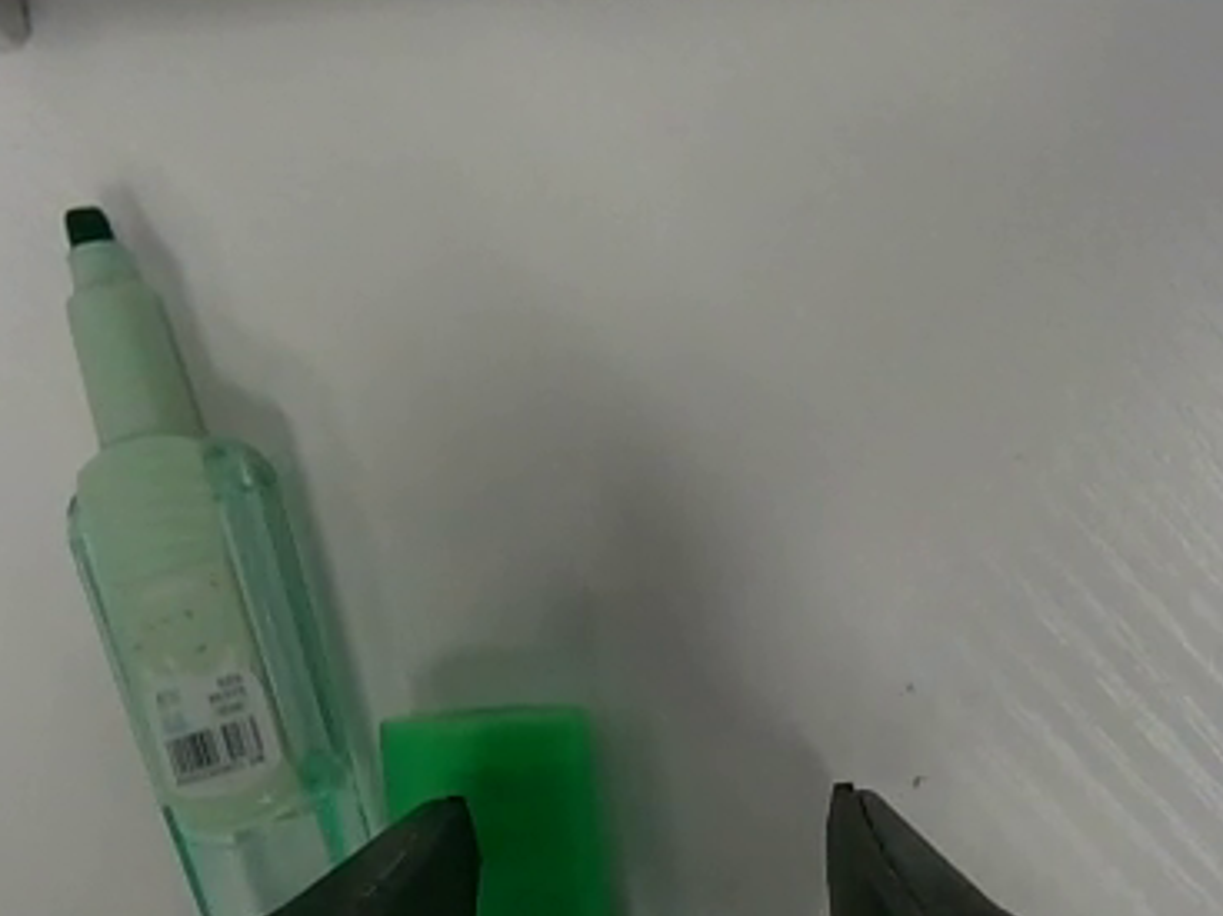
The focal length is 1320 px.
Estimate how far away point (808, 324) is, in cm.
15.1
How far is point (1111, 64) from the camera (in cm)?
14.1
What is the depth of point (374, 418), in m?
0.162
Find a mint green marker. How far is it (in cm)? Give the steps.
Location: (181, 541)
Opposite edges: (86, 593), (289, 525)
Size in the image = √((289 − 86)² + (593 − 525)²) = 214 px
Physical size ≈ 2.7 cm
Distance = focal length × physical size / size in the image = 1320 × 2.7 / 214 = 16.7 cm
